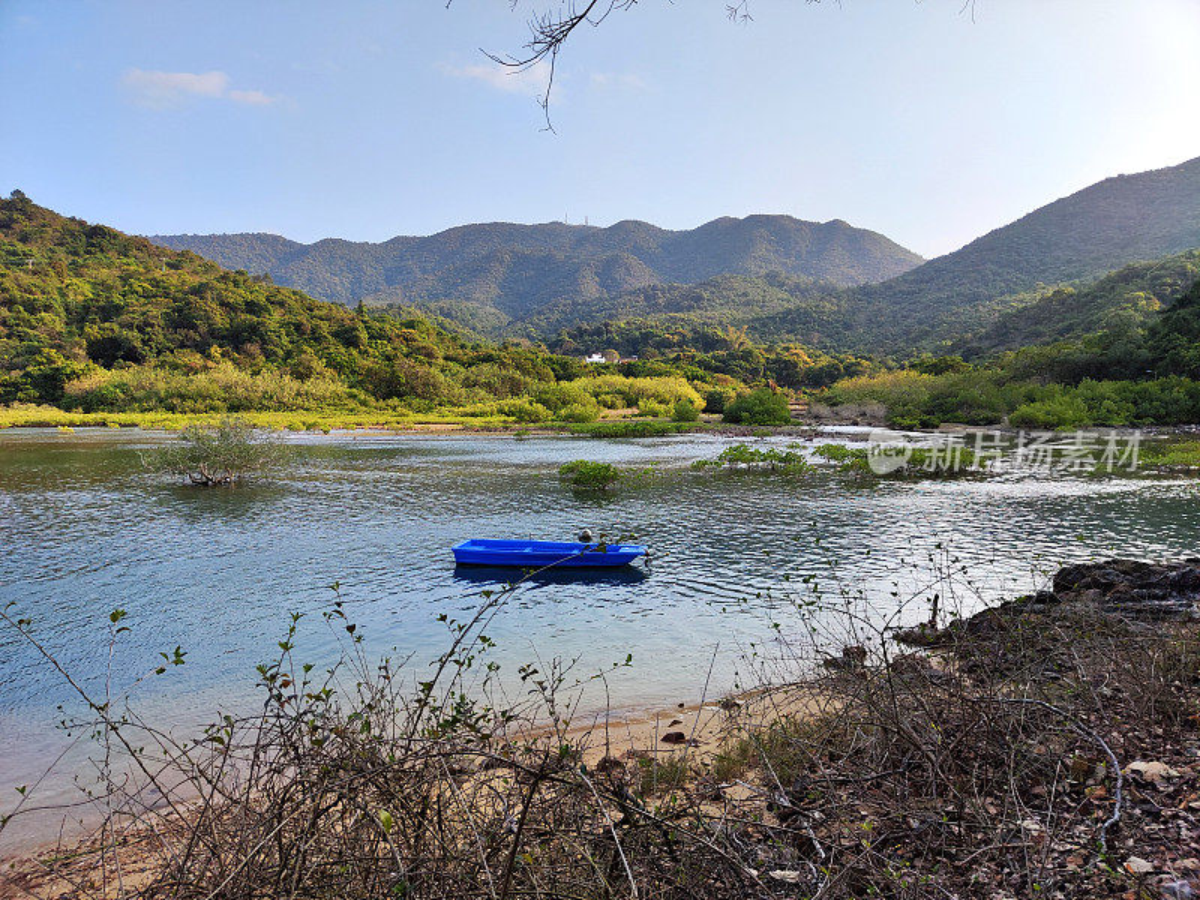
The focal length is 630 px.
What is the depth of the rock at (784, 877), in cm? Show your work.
Endpoints: (768, 875), (802, 877)
Real size ≈ 14.7 cm
Apparent size = √((802 − 768)² + (877 − 875)²) = 34 px
Depth = focal length × real size / apparent size = 630 × 14.7 / 34 = 272.4 cm
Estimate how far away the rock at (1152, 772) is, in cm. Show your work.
Endpoints: (1125, 771), (1176, 771)
Real size ≈ 28.7 cm
Apparent size = 1176 − 1125 = 51 px
Depth = focal length × real size / apparent size = 630 × 28.7 / 51 = 354.5 cm
